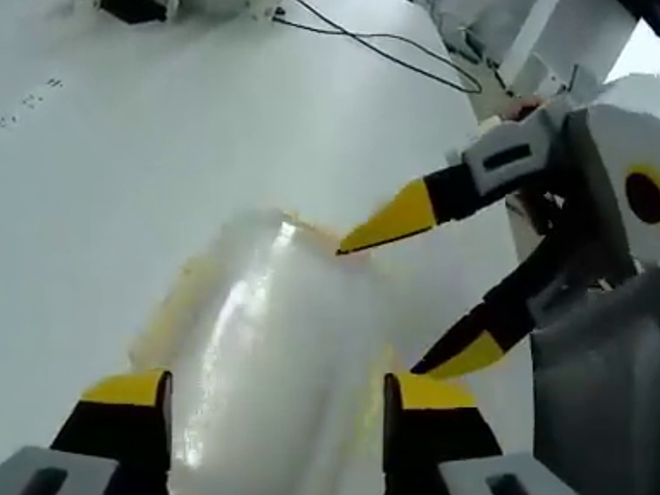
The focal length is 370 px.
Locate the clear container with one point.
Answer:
(260,382)

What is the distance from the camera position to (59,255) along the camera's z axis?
20.6cm

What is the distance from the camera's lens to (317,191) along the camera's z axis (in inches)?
13.70

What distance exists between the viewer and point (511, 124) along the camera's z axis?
0.143 meters

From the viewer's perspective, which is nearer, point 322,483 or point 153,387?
point 153,387

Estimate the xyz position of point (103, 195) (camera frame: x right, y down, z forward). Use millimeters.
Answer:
(-180, -39, 249)

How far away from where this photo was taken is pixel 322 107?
0.451 m

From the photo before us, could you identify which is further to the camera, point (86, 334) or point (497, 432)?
point (497, 432)

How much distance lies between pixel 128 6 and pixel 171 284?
21.29 inches

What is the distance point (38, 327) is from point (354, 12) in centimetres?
102.9

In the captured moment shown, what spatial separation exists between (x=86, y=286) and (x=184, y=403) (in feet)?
0.336

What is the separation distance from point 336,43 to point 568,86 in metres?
3.075

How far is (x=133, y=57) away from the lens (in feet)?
1.230

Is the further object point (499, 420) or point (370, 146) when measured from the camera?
point (370, 146)

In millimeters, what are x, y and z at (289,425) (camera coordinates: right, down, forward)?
(-22, 113, 210)

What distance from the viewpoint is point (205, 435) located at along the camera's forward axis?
186 mm

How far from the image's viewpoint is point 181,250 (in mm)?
253

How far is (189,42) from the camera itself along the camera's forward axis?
446mm
